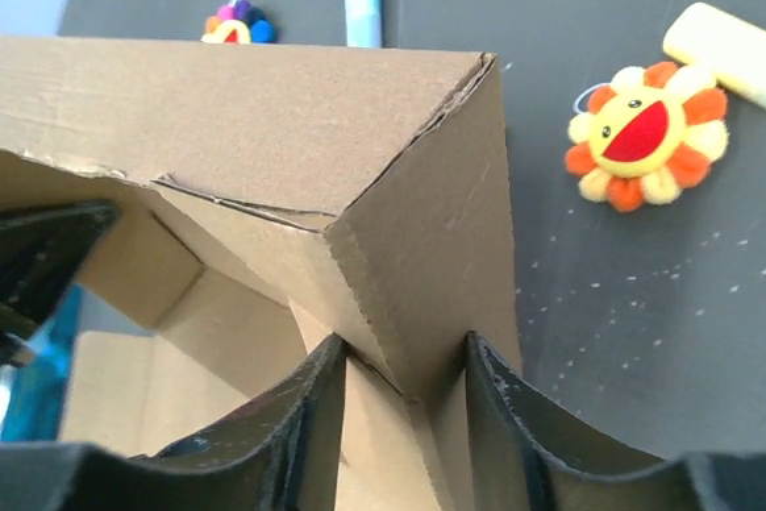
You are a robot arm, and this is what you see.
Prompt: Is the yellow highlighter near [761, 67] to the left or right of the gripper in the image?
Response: right

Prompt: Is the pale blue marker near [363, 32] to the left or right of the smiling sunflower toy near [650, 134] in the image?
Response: left

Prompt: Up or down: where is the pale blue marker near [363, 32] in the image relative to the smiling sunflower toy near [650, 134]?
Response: up

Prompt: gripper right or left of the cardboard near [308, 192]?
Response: right

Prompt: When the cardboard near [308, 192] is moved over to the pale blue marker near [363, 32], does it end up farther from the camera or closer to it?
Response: farther

